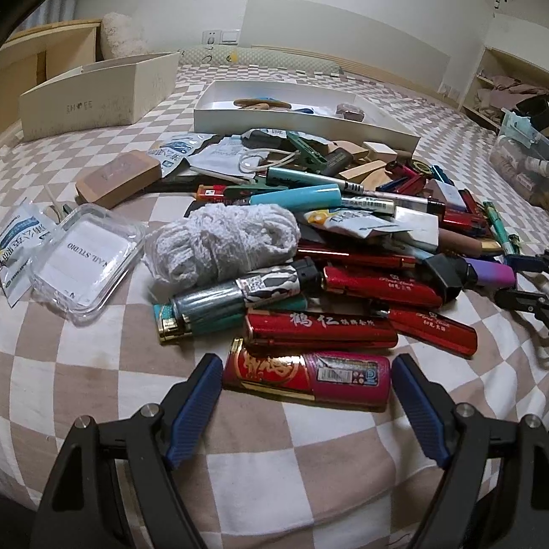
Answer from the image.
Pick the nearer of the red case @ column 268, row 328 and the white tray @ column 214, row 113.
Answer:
Comparing how far the red case @ column 268, row 328 and the white tray @ column 214, row 113 are from the camera, the nearer is the red case.
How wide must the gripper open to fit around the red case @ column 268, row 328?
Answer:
Measured across, the red case @ column 268, row 328 comes to 0.7 inches.
